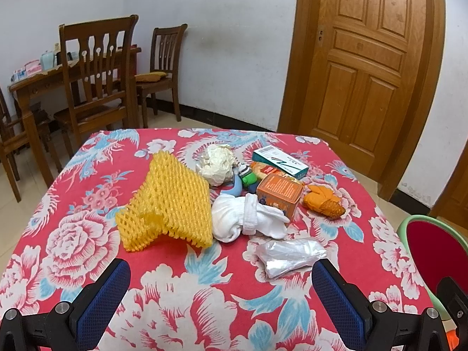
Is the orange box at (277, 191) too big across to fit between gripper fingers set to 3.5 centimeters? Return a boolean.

true

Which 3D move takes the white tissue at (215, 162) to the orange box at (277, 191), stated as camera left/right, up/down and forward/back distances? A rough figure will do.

7 centimeters to the right, 4 centimeters down, 5 centimeters back

